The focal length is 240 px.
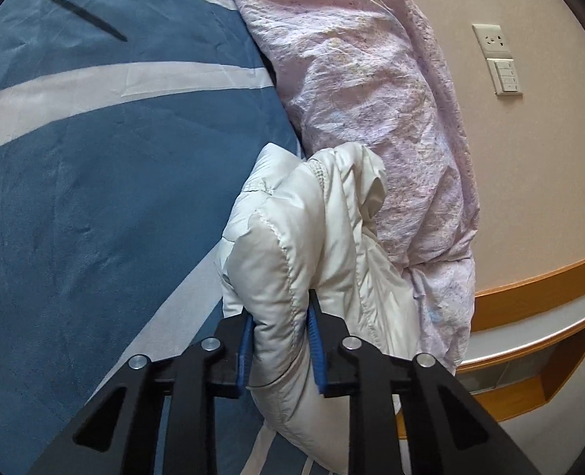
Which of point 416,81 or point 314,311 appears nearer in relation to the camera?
point 314,311

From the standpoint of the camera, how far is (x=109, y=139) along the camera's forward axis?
0.277ft

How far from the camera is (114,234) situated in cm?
8.6

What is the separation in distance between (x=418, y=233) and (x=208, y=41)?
417 millimetres

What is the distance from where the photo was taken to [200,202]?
0.140 metres

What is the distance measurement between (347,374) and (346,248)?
8.1cm

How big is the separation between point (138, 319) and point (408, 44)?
47.0 centimetres

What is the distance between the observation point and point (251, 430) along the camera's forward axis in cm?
13.6

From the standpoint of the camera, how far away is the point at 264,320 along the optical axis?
99 mm

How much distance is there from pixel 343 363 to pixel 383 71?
13.03 inches

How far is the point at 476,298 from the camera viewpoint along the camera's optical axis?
1.729 ft

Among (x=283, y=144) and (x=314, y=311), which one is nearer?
(x=314, y=311)

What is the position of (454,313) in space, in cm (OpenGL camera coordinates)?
(36.6, -17.0, -43.9)

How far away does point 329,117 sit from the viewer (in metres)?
0.264

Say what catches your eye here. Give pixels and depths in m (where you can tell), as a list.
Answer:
- padded jacket [303,255]: 0.105 m
- wall [541,196]
- wooden ledge [537,287]
- cream jacket [315,231]: 0.118 m
- blue bed [85,184]: 0.074 m
- crumpled pink duvet [383,117]: 0.274 m

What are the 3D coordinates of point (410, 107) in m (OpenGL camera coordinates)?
(0.168, 0.182, -0.279)

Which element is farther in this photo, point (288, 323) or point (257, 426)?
point (257, 426)

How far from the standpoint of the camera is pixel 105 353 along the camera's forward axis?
70mm
